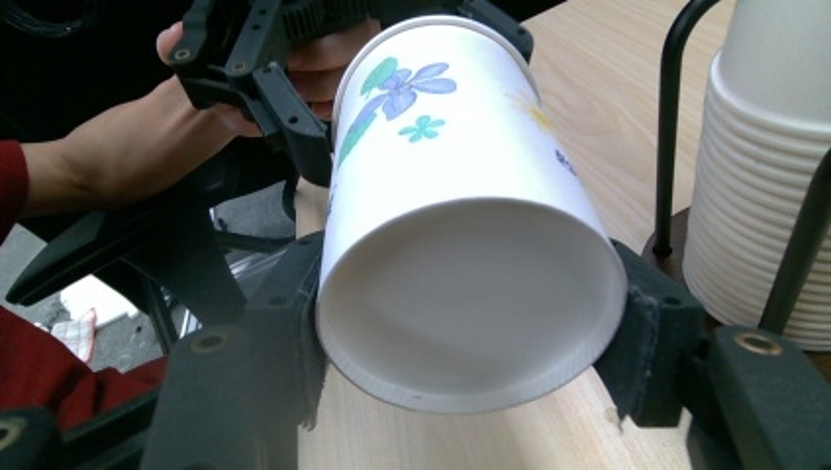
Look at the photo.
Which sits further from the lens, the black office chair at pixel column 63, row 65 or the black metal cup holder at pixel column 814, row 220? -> the black office chair
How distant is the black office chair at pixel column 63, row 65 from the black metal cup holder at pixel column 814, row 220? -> approx. 127.2 cm
